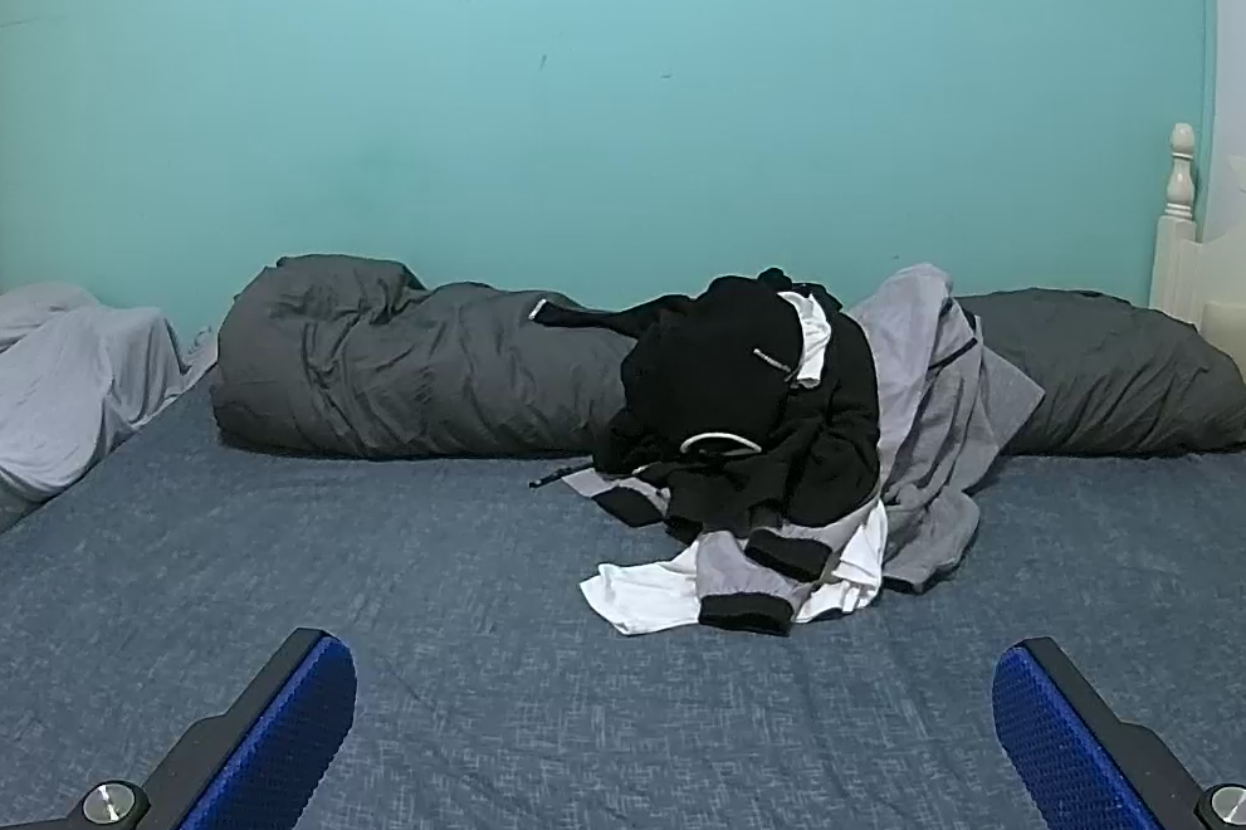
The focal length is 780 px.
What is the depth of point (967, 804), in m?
0.545
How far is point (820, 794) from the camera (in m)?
0.566
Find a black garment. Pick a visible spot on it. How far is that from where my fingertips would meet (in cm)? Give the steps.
Where the fingertips would meet: at (669, 610), depth ~ 13.1 cm
Black garment: at (716, 420), depth ~ 95.7 cm
Forward = object depth - fingertip depth = 95.7 - 13.1 = 82.6 cm
Right of the fingertips ~ 5.6 cm
Down from the fingertips ~ -1.9 cm
Straight-line distance = sqrt(forward**2 + right**2 + down**2) = sqrt(82.6**2 + 5.6**2 + (-1.9)**2) = 82.8 cm
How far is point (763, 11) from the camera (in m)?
1.291
